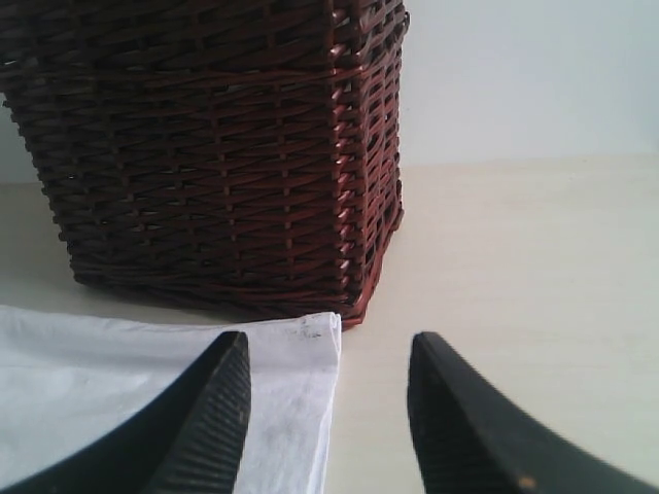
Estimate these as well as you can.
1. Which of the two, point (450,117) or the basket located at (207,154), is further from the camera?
Point (450,117)
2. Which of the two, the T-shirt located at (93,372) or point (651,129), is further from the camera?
Point (651,129)
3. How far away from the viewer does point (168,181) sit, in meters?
About 0.384 meters
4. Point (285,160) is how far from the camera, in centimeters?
About 34.7 centimeters
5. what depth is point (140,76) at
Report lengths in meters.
About 0.342 meters
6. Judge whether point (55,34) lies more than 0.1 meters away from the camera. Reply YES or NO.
YES
